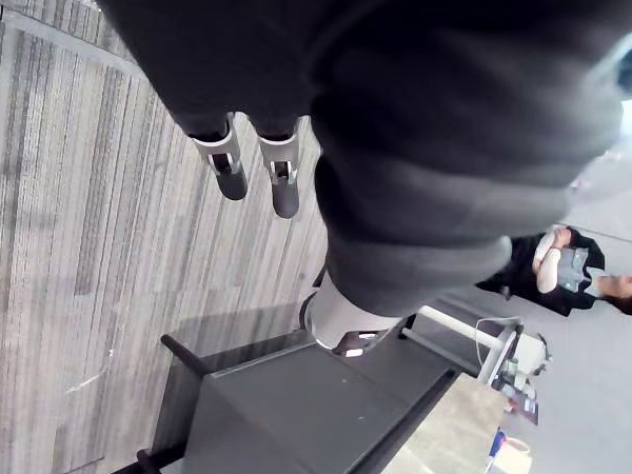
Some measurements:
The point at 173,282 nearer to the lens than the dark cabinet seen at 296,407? No
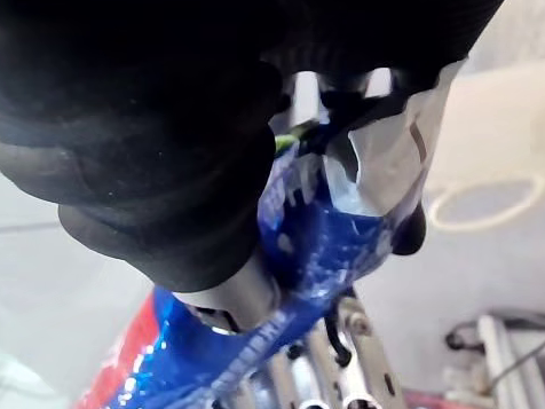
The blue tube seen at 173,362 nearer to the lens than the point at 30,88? No
